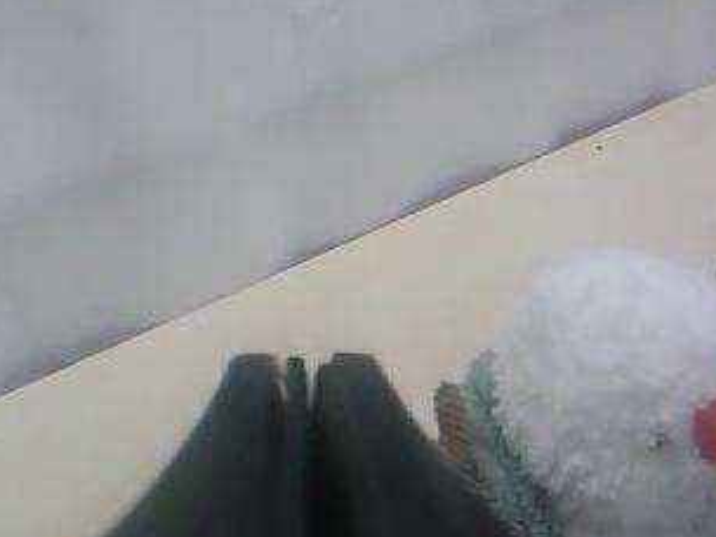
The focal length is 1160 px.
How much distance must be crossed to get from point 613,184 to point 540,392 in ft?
1.66

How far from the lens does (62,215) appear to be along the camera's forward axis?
2.393ft

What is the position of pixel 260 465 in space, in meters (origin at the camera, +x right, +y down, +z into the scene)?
(-0.008, 0.015, 0.092)

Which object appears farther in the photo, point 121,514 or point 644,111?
point 644,111

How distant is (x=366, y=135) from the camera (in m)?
0.85

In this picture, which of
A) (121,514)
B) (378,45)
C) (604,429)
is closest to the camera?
(604,429)

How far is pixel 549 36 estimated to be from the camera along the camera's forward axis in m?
0.92

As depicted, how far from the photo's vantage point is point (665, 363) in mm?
421

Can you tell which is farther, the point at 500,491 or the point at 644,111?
the point at 644,111

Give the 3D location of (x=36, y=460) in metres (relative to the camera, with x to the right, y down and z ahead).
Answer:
(-0.193, 0.114, 0.702)

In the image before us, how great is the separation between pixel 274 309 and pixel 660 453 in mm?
424

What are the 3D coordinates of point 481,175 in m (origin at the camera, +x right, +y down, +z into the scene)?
(0.100, -0.075, 0.934)

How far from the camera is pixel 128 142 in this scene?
733 mm

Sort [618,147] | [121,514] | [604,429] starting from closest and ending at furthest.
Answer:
[604,429]
[121,514]
[618,147]

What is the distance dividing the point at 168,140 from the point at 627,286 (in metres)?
0.40

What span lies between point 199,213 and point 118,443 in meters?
0.17

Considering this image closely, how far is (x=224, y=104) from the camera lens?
764mm

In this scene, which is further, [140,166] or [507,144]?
[507,144]

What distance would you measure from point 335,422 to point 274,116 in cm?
70.3

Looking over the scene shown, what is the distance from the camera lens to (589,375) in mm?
425

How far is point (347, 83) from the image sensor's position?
0.81m

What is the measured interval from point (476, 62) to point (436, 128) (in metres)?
0.06

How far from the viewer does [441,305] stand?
0.79 meters
